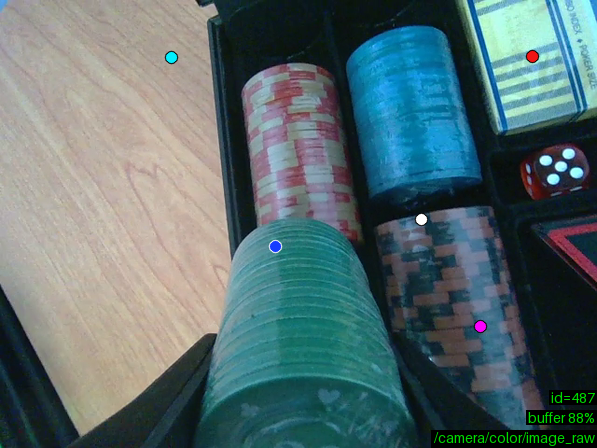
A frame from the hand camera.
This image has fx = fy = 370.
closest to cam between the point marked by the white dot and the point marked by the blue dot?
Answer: The point marked by the blue dot.
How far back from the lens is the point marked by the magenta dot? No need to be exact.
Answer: 4 in.
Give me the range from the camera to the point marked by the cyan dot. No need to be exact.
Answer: 8 in.
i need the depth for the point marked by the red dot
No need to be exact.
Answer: 5 in.
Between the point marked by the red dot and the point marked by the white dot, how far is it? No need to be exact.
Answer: 3 in.
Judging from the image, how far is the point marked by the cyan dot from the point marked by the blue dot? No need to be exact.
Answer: 7 in.
